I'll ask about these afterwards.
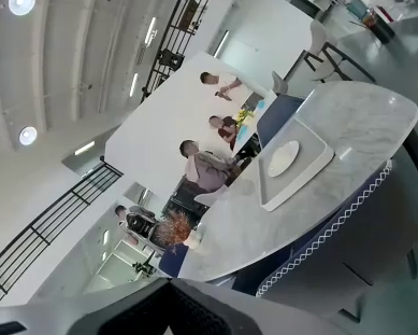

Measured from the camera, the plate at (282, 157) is 0.61m away.
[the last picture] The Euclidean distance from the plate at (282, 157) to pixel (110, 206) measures 4.55m.
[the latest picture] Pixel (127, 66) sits 6.33m from the camera.
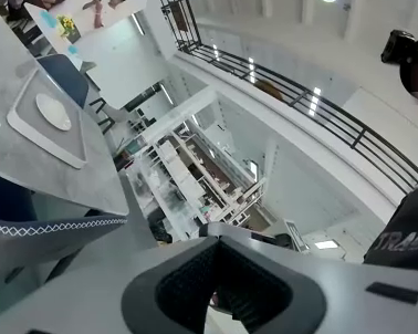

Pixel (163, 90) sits 5.77m from the camera.
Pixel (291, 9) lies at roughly 3.53m from the camera.
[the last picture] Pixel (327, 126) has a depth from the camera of 2.57m.
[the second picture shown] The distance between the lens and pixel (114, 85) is 4.74m.
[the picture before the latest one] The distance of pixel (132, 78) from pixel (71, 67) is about 3.00m.
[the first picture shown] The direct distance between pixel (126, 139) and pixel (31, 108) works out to 3.52m.
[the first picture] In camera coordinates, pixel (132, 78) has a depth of 6.74m.
